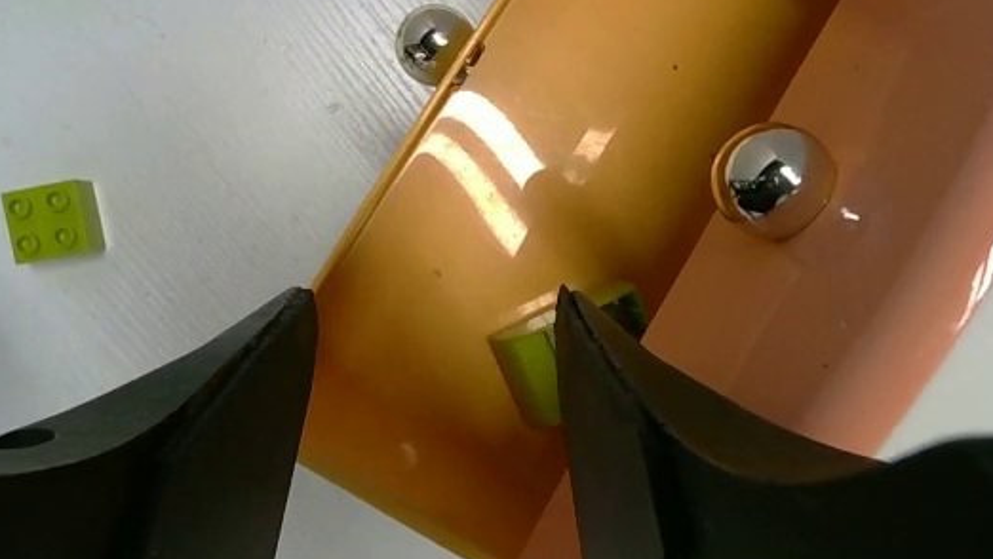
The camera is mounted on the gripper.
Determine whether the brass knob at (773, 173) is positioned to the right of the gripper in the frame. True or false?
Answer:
true
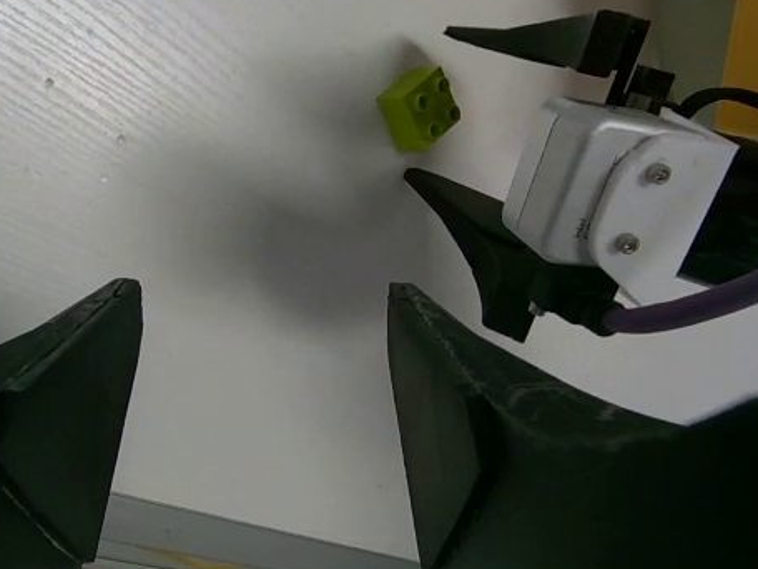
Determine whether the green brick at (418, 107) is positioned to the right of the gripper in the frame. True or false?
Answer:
true
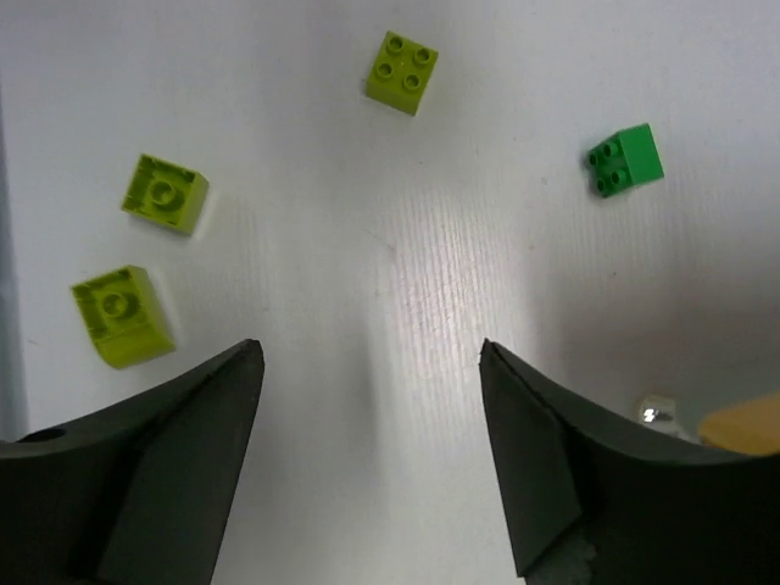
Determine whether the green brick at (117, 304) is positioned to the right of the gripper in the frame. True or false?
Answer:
false
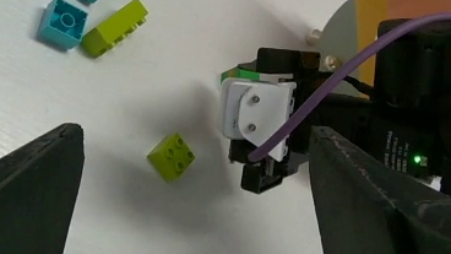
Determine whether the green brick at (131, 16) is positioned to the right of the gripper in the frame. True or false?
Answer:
false
